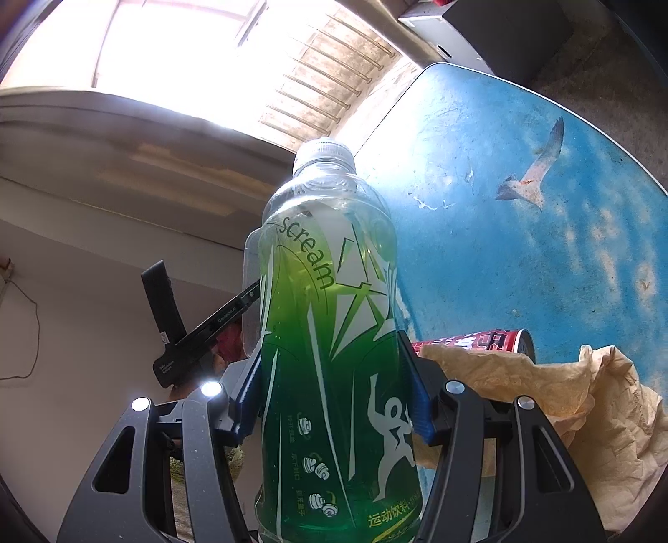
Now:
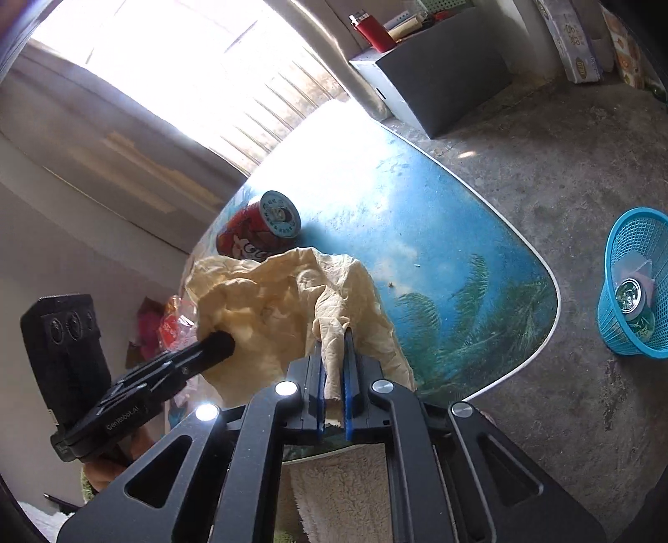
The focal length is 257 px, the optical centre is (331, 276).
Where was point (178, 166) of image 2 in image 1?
[229, 164]
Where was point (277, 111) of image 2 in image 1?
[318, 85]
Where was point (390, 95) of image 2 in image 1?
[456, 51]
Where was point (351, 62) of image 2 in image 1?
[402, 19]
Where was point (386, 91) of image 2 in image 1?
[452, 47]
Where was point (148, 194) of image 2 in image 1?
[200, 201]
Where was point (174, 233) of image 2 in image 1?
[238, 235]
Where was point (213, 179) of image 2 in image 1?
[274, 171]
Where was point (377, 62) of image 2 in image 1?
[443, 15]
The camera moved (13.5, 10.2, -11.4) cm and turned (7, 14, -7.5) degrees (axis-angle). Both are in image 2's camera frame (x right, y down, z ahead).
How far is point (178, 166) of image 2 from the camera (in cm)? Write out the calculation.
Same point in image 1: (229, 164)
Lens distortion: too large to triangulate
Depth by eye ~ 99.0 cm
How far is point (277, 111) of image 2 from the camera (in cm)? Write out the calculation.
Same point in image 1: (318, 85)
Lens distortion: too large to triangulate
Depth by eye ~ 183.3 cm
